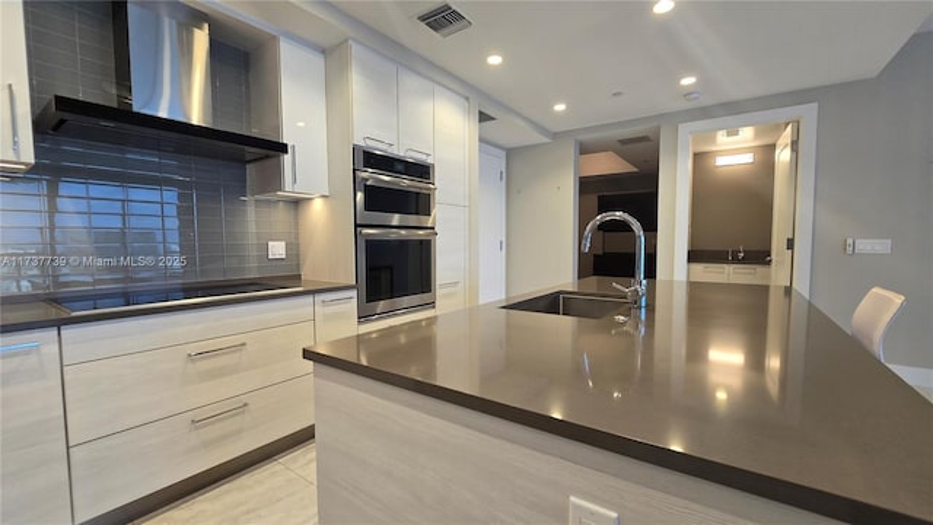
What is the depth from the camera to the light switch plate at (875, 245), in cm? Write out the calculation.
Opposite edges: (854, 246), (891, 246)
Physical size parallel to the image plane ~ 30.2 cm
Apparent size = 891 - 854 = 37 px
Focal length ~ 380 px
Depth = focal length * physical size / apparent size = 380 * 30.2 / 37 = 310.2 cm
